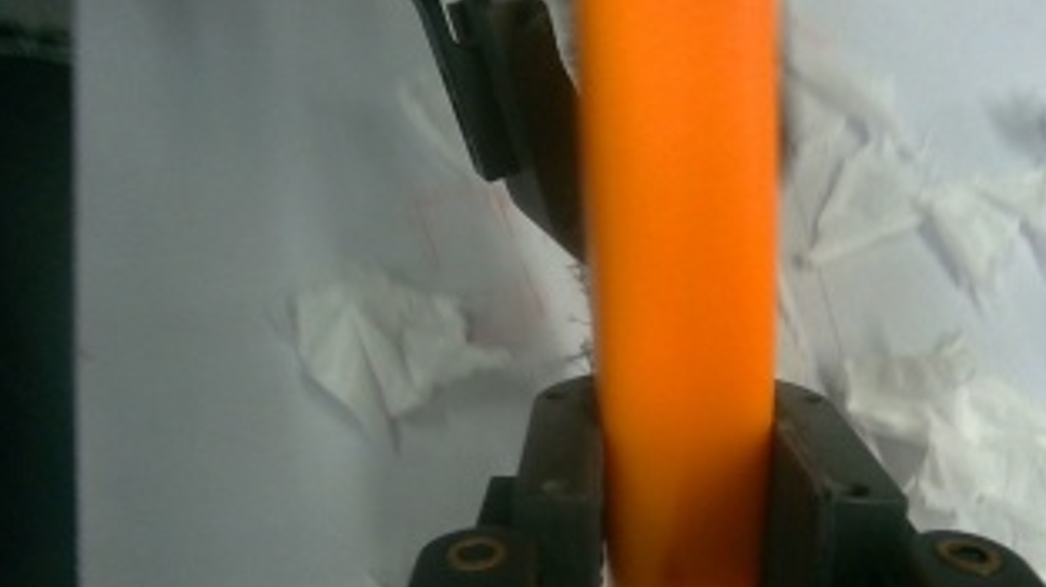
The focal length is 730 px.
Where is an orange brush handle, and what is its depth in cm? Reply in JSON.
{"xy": [675, 51], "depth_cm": 7.6}
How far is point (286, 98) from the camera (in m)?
0.205
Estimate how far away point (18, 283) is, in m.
0.201
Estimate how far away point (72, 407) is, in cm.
18.8
